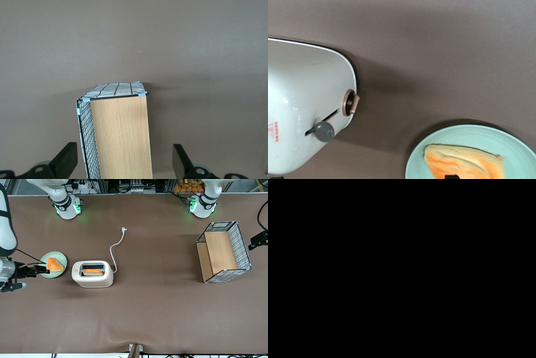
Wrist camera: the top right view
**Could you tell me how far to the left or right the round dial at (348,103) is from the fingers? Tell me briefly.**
About 4.2 cm left, I think.

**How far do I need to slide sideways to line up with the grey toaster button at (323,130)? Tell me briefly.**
For the grey toaster button at (323,130): 5.6 cm left.

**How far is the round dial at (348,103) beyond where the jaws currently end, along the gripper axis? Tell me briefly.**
Still 23.3 cm.

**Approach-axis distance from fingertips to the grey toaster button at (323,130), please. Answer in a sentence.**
It's 13.4 cm.

